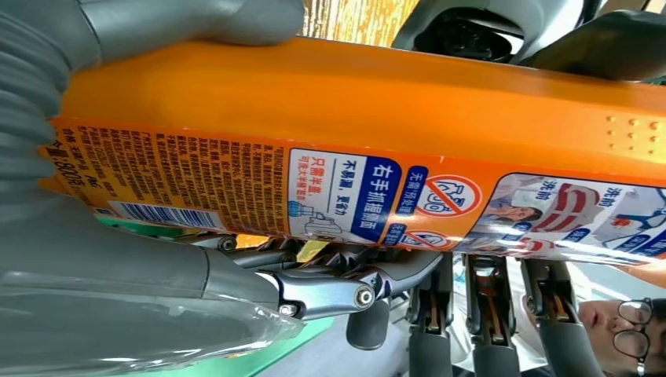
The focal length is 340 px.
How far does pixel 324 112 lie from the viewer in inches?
3.52

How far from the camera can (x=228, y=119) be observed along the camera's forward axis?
0.293 ft

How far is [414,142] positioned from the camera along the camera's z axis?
0.293ft

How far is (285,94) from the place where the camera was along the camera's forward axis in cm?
8.9

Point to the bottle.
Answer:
(353,101)

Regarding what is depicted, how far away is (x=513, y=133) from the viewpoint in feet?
0.285

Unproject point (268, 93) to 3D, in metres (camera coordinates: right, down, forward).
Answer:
(-0.017, -0.026, 0.089)

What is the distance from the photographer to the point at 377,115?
0.089 metres

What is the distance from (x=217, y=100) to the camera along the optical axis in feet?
0.291

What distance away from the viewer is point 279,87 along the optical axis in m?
0.089
